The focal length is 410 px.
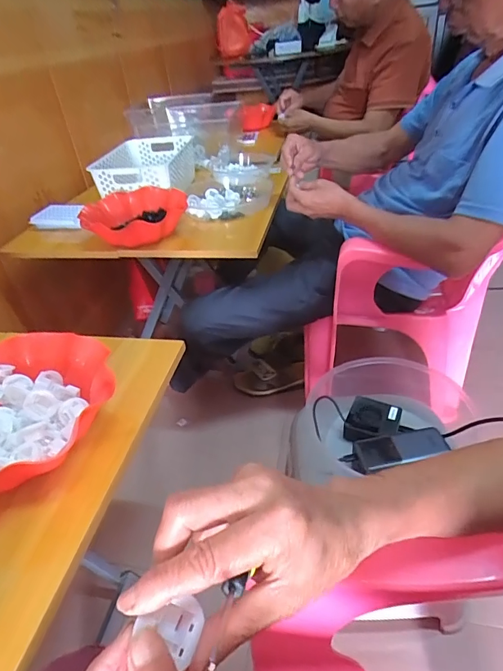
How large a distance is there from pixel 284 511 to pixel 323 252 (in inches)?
36.35

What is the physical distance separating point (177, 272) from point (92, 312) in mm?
535

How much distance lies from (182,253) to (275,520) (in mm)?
718

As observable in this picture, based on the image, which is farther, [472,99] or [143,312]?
[143,312]

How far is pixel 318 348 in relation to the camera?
101.9cm

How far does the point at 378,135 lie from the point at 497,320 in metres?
1.035

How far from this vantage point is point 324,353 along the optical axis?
1026 mm

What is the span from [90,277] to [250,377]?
2.217ft

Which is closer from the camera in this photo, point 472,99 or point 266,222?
point 472,99

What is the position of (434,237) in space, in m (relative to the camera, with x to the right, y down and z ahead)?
(0.310, -0.165, 0.698)

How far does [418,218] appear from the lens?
2.396ft

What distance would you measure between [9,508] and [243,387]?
816 mm

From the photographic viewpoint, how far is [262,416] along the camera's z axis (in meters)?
1.124

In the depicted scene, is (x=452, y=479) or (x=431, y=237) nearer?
(x=452, y=479)

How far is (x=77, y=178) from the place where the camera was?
126.5cm

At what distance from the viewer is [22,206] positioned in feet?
3.509

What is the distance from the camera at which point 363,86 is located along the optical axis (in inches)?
54.84

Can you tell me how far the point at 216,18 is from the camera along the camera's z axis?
2041mm

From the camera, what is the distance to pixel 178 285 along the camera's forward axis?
1.145 metres

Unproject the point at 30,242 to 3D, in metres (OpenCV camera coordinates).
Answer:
(-0.520, -0.218, 0.971)

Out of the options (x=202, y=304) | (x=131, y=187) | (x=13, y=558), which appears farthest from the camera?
(x=131, y=187)

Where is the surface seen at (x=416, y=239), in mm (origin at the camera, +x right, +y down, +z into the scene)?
(286, -166, 715)

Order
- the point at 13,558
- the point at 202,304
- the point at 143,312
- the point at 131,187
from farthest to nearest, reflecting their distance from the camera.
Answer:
the point at 143,312, the point at 131,187, the point at 202,304, the point at 13,558
